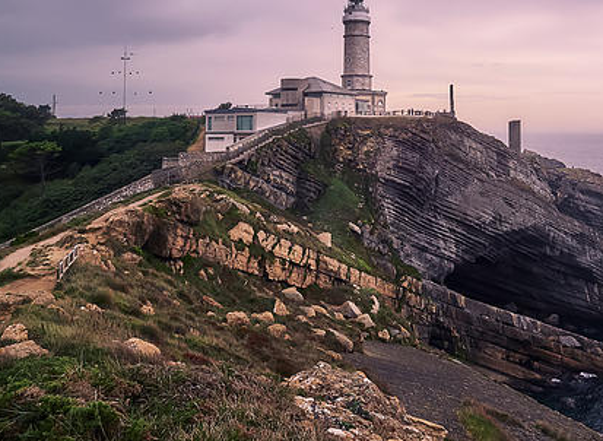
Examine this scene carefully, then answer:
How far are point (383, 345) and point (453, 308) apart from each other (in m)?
10.4

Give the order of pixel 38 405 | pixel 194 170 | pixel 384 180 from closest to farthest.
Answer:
pixel 38 405
pixel 194 170
pixel 384 180

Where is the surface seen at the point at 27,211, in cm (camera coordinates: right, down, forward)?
(-1459, -113, 3366)

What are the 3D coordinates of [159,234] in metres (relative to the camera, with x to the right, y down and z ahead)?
(-4.86, 0.26, 21.23)

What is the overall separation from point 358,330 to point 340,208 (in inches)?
520

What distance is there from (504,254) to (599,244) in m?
9.63

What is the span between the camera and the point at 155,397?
874 centimetres

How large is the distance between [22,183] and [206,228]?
2873 cm

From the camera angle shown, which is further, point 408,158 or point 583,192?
point 583,192

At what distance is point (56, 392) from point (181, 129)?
148ft

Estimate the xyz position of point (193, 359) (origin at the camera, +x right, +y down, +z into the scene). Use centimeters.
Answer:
(-195, 281, 1215)

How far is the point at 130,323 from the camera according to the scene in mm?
14102

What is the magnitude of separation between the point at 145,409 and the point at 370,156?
1254 inches

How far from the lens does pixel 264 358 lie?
587 inches

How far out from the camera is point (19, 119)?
5564 cm

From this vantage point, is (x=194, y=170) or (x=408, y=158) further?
(x=408, y=158)

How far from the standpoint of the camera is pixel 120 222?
810 inches

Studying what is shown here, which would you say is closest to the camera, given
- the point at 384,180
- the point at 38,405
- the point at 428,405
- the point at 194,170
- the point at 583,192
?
the point at 38,405

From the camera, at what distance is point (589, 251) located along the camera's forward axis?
3899 cm

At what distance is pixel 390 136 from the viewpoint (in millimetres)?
39312

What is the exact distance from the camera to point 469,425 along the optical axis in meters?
15.2

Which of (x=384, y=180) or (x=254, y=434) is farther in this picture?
(x=384, y=180)

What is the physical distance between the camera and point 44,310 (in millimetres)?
13613
